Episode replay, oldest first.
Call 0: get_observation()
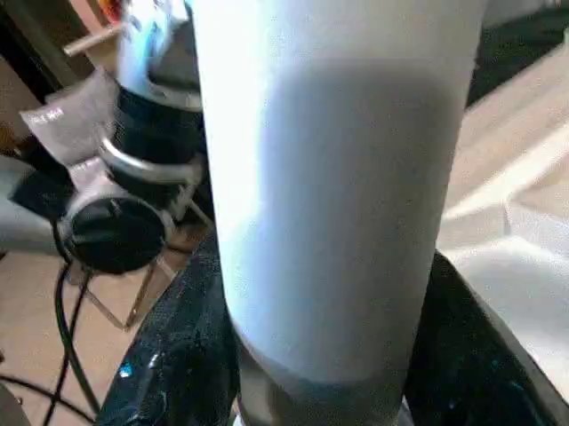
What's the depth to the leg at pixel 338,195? 0.050 m.
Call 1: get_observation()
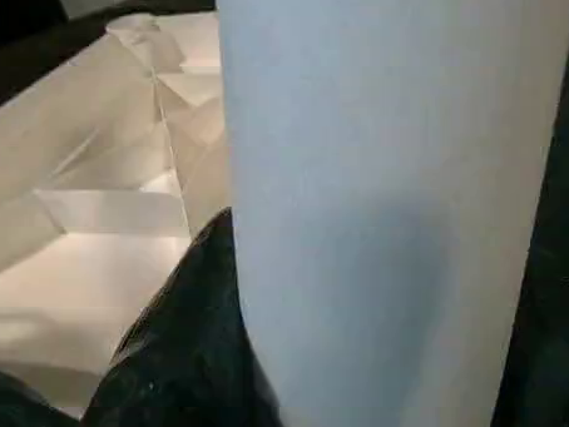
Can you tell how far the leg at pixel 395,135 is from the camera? 0.053 m.
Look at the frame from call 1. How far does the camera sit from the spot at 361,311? 0.062 m.
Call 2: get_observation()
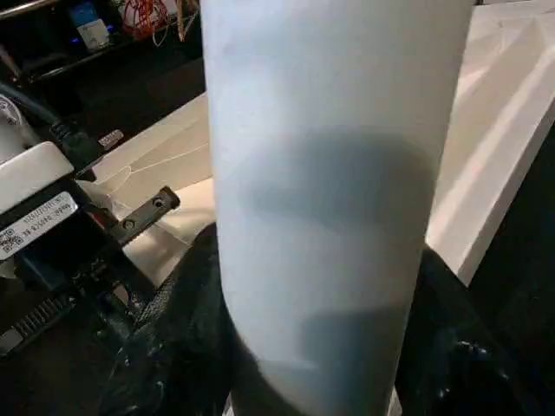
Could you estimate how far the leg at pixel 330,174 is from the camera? 0.051 m.
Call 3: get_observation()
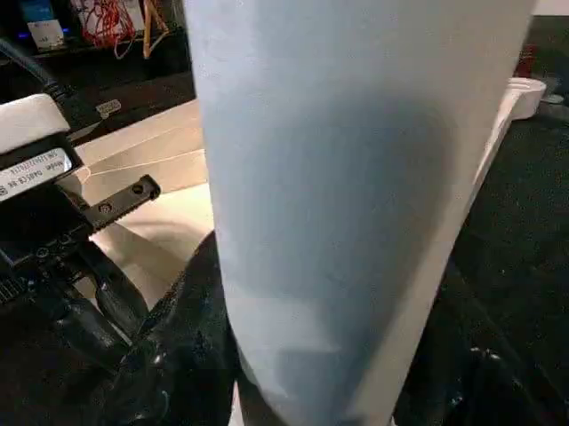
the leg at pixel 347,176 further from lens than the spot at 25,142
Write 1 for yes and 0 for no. 0
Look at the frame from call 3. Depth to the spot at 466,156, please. 0.051 m.
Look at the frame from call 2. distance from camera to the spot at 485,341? 0.060 m.
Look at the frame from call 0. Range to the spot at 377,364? 0.067 m.
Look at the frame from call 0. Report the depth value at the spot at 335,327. 0.061 m.
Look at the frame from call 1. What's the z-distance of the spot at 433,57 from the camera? 0.050 m.
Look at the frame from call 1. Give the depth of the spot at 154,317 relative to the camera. 0.071 m.
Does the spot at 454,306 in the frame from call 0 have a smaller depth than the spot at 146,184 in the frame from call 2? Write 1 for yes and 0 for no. 1
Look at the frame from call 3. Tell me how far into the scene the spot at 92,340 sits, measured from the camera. 0.156 m.
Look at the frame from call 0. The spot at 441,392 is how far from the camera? 0.067 m.
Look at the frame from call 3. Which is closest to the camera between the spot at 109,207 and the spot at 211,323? The spot at 211,323.
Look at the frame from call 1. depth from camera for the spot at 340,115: 0.053 m.
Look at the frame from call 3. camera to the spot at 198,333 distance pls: 0.063 m.
